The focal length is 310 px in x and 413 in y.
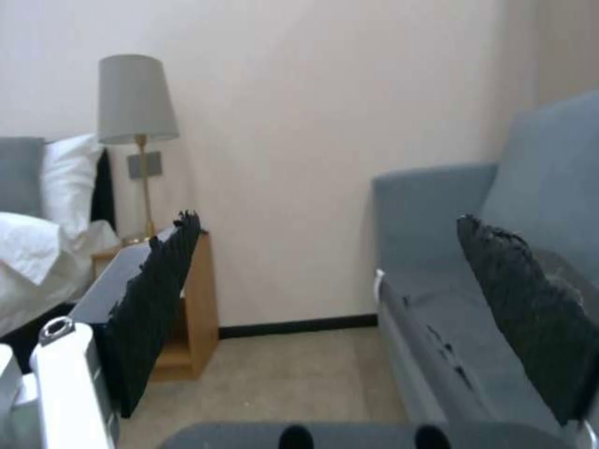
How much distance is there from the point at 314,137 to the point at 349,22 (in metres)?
0.429

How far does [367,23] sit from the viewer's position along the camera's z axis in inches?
55.81

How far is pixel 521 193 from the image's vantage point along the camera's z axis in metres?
1.000

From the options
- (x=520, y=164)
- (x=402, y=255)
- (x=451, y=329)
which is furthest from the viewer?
(x=402, y=255)

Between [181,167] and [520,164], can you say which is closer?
[520,164]

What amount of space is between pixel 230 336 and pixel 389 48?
1.331 m

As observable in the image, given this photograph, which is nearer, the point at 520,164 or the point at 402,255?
the point at 520,164

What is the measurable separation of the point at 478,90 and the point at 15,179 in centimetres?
199.7

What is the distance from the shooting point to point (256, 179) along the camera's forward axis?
152.6cm

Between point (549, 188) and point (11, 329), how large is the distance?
5.464ft

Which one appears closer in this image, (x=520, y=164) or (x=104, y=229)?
(x=520, y=164)

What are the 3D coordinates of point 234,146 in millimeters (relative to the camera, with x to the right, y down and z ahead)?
(-331, -297, 1520)

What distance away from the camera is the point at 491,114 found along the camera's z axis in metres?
1.414

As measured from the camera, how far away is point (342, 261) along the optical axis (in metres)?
1.528

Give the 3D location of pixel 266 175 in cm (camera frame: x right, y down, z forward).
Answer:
(-16.8, -18.7, 152.1)

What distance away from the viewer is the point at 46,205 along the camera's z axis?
4.082 ft

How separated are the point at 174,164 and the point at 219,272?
0.477 m

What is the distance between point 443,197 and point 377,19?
2.274 ft

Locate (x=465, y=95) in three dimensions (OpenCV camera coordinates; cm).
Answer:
(77.3, -45.6, 141.6)

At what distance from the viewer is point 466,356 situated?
0.585m

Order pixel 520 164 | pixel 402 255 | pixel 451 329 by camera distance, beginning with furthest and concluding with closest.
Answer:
pixel 402 255, pixel 520 164, pixel 451 329

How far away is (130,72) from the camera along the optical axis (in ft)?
3.958

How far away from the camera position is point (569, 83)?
122.5 cm
